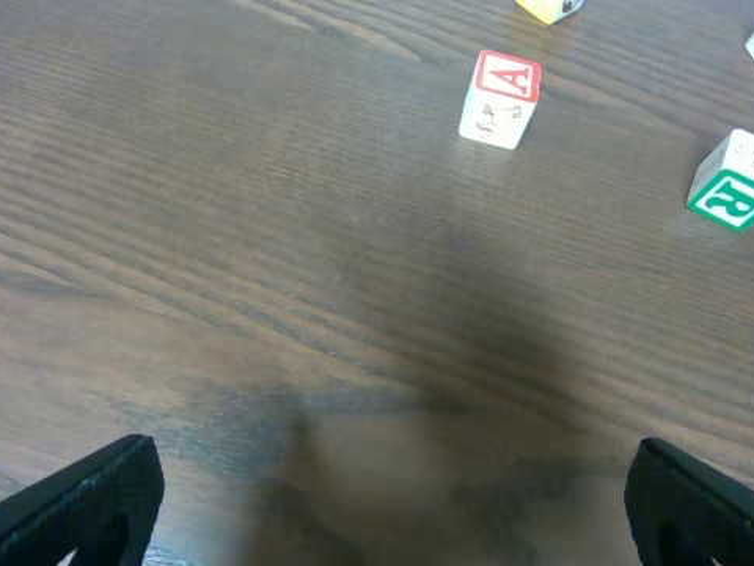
Q: Quick sanity check: is the green-faced cube at pixel (743, 173) closer than 10 centimeters to the end effector tips?
A: no
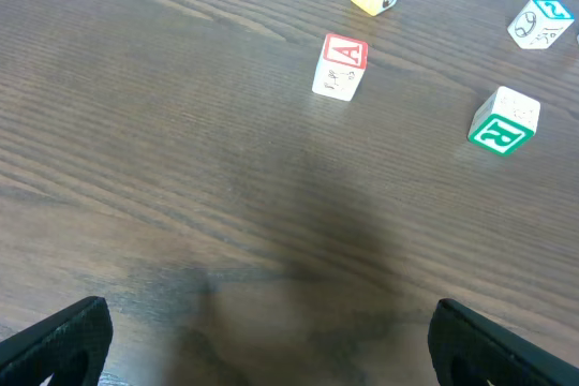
Q: Quick sanity check: is the green-faced cube at pixel (506, 117) closer than 13 centimeters to the end effector tips?
A: no
